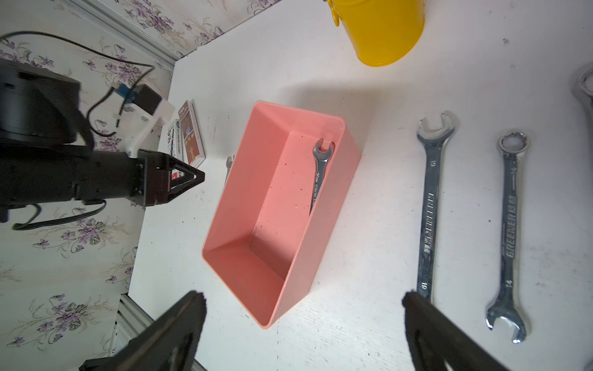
Input: How far away is the open-ended spanner seen at <513, 143> from the hand's fingertips?
Output: Approx. 10.1 inches
Input: need to line the fingers up with the small thin wrench seen at <433, 138>, which way, left or right?
Output: Right
Input: Measured only along the gripper's pointing direction, how far away from the fingertips is the small thin wrench seen at <433, 138>?
Output: Approx. 6.9 inches
Input: Which way should I jog the tool to line it up with the salmon-pink storage box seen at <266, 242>, left or right?
Output: Left
